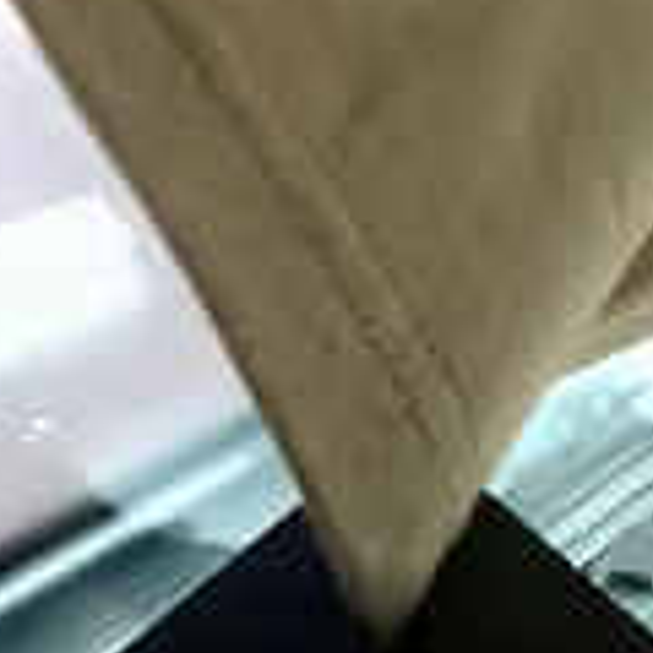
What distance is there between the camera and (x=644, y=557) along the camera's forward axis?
51.5 centimetres

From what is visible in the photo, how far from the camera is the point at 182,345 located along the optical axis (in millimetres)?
290

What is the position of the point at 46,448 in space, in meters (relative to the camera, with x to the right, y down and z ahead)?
(-0.059, 0.026, 0.280)

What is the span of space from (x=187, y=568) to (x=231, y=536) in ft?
0.05

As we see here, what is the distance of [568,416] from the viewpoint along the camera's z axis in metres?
0.45

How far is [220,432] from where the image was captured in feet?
1.04

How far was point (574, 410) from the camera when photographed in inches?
17.77

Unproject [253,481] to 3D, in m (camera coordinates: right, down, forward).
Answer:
(-0.019, 0.040, 0.338)

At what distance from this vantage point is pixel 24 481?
28.1 centimetres

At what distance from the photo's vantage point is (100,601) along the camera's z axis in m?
0.33

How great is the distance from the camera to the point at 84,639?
0.33 metres

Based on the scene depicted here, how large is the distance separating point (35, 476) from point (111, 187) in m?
0.07

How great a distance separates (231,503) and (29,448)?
74mm

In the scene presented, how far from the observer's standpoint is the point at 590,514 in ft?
1.68

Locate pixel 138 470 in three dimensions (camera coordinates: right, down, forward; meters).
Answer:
(-0.043, 0.033, 0.305)
